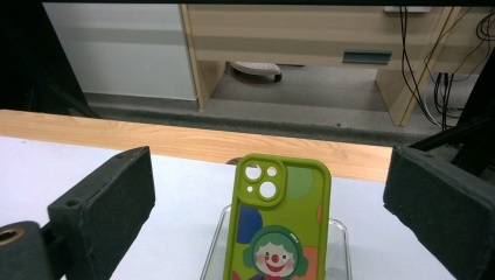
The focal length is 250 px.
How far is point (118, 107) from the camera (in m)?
1.69
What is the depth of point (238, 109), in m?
1.64
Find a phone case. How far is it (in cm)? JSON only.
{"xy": [280, 198], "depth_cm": 19.8}
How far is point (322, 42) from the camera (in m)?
1.23
